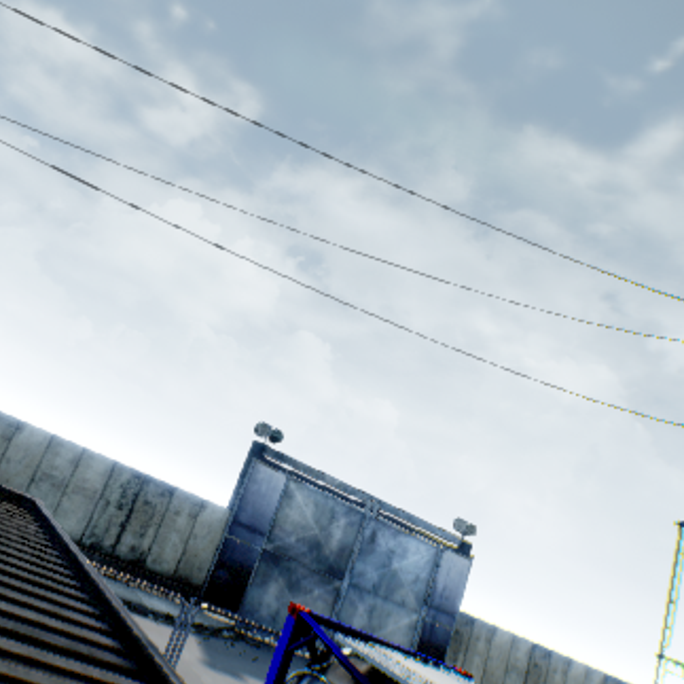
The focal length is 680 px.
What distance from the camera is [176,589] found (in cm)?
2509

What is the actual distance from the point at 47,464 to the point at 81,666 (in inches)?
845

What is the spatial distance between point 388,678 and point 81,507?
18.0 metres

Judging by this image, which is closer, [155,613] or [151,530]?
[155,613]

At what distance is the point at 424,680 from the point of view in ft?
25.6

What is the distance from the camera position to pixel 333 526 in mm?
28650

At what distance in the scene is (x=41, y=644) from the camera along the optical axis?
134 inches

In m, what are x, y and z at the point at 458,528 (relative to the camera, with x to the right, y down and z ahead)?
(4.78, 7.91, 32.41)

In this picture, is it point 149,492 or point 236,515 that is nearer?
point 149,492

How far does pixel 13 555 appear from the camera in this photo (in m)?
4.95

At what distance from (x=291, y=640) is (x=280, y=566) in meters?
19.3

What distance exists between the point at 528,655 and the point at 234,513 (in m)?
16.4

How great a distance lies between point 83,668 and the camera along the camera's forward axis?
10.9ft

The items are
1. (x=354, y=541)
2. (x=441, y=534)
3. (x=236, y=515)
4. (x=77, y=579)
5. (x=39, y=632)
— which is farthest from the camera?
(x=441, y=534)

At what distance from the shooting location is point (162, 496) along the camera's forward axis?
2488 cm

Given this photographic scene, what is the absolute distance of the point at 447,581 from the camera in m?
31.5

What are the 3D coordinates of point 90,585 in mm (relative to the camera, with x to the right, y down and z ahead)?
(-1808, 1679, 4855)

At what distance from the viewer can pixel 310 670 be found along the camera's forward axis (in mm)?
8605

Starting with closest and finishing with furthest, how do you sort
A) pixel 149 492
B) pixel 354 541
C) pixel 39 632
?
1. pixel 39 632
2. pixel 149 492
3. pixel 354 541

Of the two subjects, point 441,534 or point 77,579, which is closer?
point 77,579

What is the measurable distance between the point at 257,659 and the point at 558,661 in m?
18.2

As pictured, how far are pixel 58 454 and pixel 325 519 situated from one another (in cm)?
1094

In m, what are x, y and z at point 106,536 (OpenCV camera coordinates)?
(-8.33, 6.61, 23.80)
